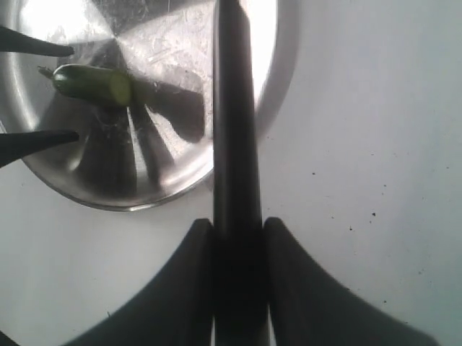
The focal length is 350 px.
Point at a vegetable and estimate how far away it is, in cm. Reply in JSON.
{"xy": [103, 86], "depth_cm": 26.7}
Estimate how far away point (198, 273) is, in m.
0.09
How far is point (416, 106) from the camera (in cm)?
21.4
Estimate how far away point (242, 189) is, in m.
0.11
